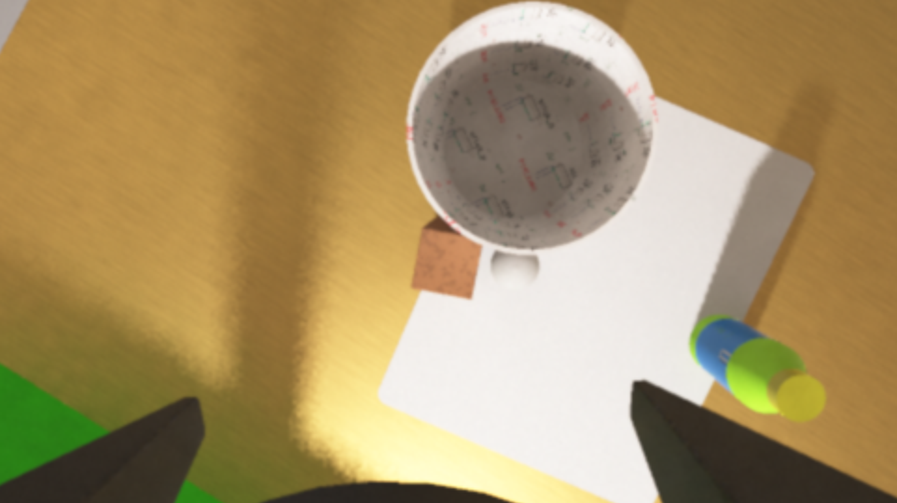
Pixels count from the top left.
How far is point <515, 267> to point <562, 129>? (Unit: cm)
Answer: 12 cm
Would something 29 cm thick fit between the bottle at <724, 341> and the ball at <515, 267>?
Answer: no
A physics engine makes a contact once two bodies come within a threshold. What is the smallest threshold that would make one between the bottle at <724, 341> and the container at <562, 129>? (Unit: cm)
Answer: 15 cm
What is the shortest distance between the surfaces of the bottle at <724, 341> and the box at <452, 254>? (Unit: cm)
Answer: 19 cm
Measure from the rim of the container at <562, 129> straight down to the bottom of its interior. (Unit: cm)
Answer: 17 cm
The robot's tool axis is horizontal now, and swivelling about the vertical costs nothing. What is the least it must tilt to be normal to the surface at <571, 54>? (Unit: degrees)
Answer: 2 deg
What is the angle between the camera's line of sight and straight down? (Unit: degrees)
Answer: 7 deg
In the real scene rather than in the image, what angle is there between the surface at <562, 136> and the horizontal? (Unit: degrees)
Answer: 0 deg
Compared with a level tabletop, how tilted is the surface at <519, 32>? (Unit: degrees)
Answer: 89 deg
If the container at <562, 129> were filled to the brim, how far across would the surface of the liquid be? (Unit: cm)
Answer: 13 cm
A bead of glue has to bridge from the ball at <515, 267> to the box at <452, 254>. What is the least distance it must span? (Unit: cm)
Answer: 1 cm
